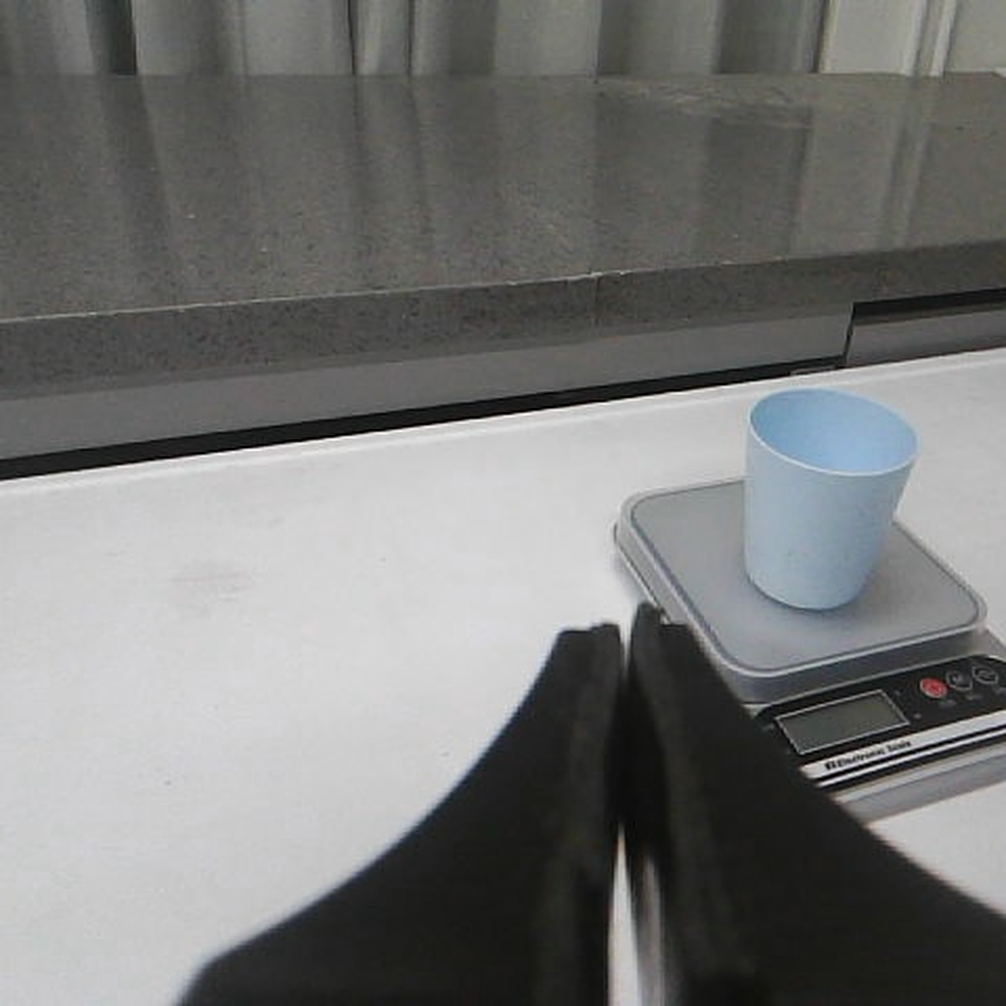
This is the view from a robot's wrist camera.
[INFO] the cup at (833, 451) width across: 2.6 inches.
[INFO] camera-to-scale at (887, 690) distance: 17.9 inches.
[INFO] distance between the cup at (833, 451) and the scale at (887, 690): 4.5 inches.
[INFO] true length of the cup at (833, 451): 4.0 inches.
